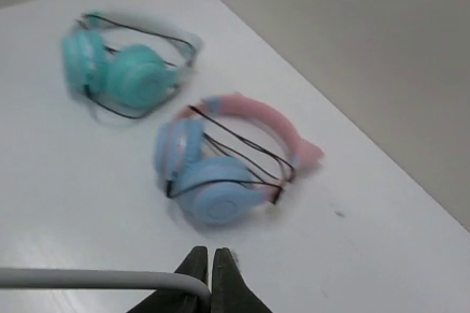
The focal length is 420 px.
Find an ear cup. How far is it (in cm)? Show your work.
Location: (138, 73)
Endpoints: (130, 106), (148, 46)
Span in pixels = √((148 - 130)² + (106 - 46)²) = 63 px
True span ≈ 8.2 cm
Depth = focal length × true span / span in pixels = 420 × 8.2 / 63 = 54.7 cm
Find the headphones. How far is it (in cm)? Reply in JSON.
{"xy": [214, 188], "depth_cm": 46.9}
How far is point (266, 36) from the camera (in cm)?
71.8
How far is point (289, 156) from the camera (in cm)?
57.5
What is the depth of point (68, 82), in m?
0.56
